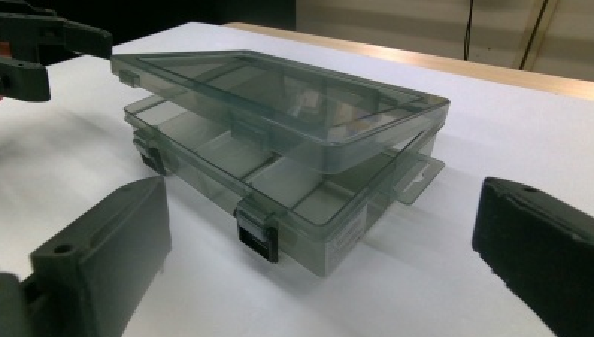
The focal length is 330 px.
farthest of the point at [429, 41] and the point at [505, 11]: point at [429, 41]
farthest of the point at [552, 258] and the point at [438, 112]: point at [438, 112]
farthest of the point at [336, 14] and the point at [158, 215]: point at [336, 14]
